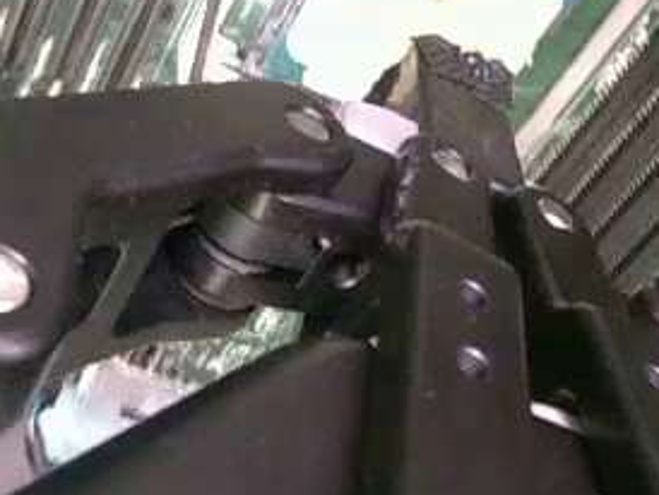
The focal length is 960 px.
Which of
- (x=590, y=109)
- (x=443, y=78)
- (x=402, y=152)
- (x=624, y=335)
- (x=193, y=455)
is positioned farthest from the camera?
(x=590, y=109)

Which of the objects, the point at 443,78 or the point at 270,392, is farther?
the point at 443,78

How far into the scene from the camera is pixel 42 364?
71 mm

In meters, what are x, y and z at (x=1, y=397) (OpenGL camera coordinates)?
(-0.023, -0.010, -0.070)

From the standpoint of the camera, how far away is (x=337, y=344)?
8.7 centimetres

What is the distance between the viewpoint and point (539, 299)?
0.356 ft

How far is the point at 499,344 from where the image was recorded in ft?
0.285

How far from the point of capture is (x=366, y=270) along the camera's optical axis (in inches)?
4.25

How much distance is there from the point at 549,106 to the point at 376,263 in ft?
0.348

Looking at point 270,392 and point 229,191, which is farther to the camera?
point 229,191

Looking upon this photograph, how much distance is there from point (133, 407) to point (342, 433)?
19.8 centimetres

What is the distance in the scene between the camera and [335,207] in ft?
0.357

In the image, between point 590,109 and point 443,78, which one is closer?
point 443,78

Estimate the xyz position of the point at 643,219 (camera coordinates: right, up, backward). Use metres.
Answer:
(0.071, 0.006, -0.214)

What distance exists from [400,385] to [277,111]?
0.045 metres

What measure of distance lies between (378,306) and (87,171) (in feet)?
0.098

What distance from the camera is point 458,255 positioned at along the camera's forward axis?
0.096 meters

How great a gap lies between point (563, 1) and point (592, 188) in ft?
0.162

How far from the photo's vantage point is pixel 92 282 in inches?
3.81

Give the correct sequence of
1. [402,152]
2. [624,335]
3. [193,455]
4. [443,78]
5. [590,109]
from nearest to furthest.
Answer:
[193,455]
[624,335]
[402,152]
[443,78]
[590,109]

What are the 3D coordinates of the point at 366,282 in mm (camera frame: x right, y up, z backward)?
(4, -4, -101)

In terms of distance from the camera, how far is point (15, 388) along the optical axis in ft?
0.230

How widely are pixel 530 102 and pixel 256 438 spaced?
13.9 cm
